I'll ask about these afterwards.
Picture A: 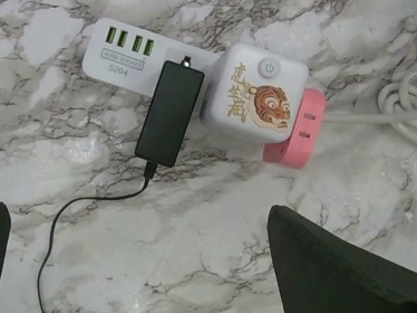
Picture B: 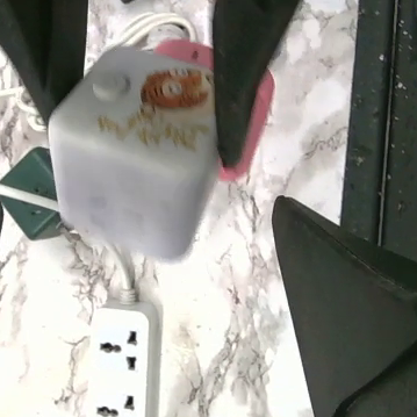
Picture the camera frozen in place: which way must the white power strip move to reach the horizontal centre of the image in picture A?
Right

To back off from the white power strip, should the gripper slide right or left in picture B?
Right

